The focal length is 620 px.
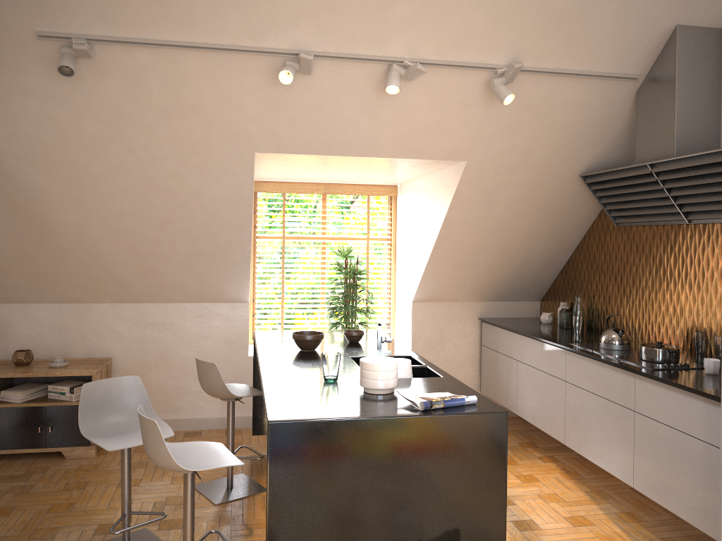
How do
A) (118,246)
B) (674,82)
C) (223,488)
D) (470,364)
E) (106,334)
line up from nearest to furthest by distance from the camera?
1. (674,82)
2. (223,488)
3. (118,246)
4. (106,334)
5. (470,364)

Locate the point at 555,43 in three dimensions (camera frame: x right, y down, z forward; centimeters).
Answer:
(114, -118, 366)

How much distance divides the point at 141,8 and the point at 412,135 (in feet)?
5.87

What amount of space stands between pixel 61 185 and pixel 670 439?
3928mm

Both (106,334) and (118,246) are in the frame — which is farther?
(106,334)

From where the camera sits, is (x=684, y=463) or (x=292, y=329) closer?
(x=684, y=463)

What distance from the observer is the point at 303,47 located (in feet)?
11.5

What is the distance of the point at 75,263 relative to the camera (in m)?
4.73

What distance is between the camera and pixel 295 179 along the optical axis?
5801mm

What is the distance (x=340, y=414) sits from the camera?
8.33 feet

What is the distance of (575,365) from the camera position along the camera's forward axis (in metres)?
4.15

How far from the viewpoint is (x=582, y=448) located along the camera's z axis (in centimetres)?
406

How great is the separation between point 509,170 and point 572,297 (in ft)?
5.00

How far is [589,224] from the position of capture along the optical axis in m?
5.06

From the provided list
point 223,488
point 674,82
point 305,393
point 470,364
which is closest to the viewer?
point 305,393

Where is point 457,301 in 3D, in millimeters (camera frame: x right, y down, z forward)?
(893, 534, 5755)

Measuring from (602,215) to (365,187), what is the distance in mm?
2234

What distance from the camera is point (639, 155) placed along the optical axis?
3988mm

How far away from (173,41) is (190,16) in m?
0.18

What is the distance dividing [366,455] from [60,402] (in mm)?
3038

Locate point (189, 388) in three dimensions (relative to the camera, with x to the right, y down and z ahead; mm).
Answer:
(-1457, 1227, 5301)

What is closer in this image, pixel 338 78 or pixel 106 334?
pixel 338 78

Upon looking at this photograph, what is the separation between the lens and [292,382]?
10.1 feet
